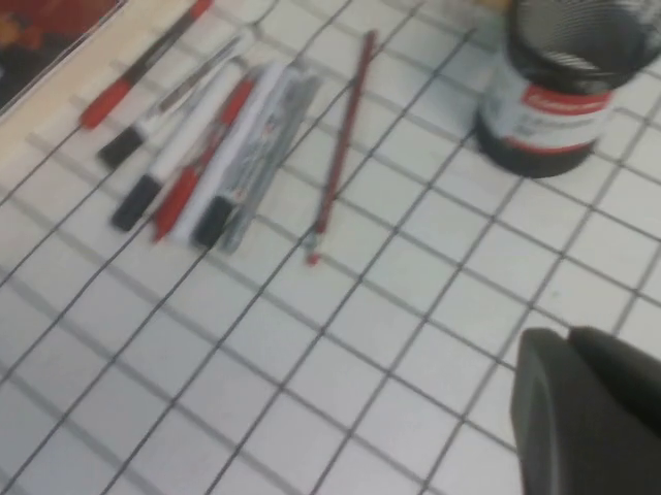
Q1. Assess if the point at [266, 19] is at a larger distance from the camera than the point at [208, 180].
[1] No [2] Yes
A1. 2

Q2. Assess if the point at [610, 81] is at a larger distance from the camera than the point at [124, 112].
[1] Yes [2] No
A2. 2

Q3. Assess if the point at [252, 479] is at a larger distance from the camera than the point at [298, 226].
[1] No [2] Yes
A3. 1

Q4. From this vantage point, how far off is the point at [284, 39]?
[1] 48.0 cm [2] 87.8 cm [3] 160.6 cm [4] 26.2 cm
A4. 1

